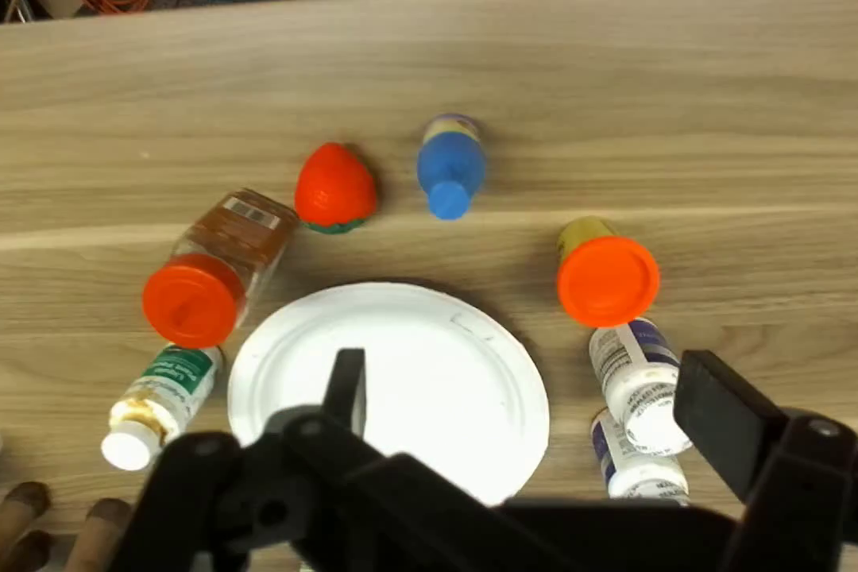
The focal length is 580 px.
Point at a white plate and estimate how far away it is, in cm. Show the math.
Position in the image: (458, 402)
Edges: (244, 343), (548, 418)
Span in the image = sqrt((548 - 244)^2 + (418 - 343)^2) = 313 px
Actual span: about 20.8 cm
Depth = focal length * actual span / span in the image = 580 * 20.8 / 313 = 38.5 cm
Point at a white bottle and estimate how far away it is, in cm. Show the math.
Position in the image: (154, 410)
Edges: (134, 381), (187, 424)
Span in the image = sqrt((187 - 134)^2 + (424 - 381)^2) = 68 px
Actual span: about 4.0 cm
Depth = focal length * actual span / span in the image = 580 * 4.0 / 68 = 34.1 cm
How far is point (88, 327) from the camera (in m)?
0.403
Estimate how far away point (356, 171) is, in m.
0.310
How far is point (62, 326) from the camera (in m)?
0.404
